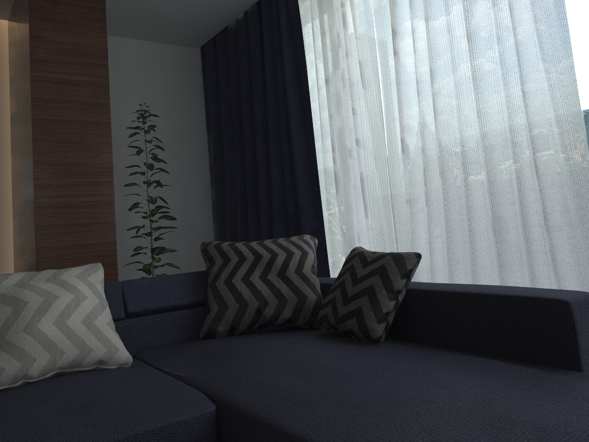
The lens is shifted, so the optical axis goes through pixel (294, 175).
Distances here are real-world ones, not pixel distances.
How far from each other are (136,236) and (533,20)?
3.00m

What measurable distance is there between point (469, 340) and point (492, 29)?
4.91ft

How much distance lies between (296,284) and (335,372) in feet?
2.64

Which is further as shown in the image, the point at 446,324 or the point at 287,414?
the point at 446,324

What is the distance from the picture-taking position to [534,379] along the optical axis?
53.7 inches

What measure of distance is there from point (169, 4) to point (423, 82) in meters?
2.15

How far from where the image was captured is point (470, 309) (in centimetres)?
176

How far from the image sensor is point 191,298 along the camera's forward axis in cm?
238

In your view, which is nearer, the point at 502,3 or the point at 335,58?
the point at 502,3

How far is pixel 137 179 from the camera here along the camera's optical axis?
14.3ft

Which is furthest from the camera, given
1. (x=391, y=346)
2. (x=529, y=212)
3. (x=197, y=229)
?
(x=197, y=229)

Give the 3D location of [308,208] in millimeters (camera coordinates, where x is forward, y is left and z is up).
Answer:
(3503, -97, -227)

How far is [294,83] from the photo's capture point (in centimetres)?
365

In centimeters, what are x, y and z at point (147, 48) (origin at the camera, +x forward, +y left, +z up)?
(456, 132, 114)

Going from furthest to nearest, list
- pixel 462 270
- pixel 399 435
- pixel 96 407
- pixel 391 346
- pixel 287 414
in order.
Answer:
pixel 462 270 > pixel 391 346 > pixel 96 407 > pixel 287 414 > pixel 399 435

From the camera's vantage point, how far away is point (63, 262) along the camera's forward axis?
2.98 metres

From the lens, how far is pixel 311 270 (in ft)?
7.84

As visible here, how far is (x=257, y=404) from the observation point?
4.52ft

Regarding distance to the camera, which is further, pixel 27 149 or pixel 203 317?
pixel 27 149

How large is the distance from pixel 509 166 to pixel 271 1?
229 centimetres

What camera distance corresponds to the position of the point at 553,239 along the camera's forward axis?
7.04ft

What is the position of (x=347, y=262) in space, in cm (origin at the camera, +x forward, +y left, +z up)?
(222, -23, -38)

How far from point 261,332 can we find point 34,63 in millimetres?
2097
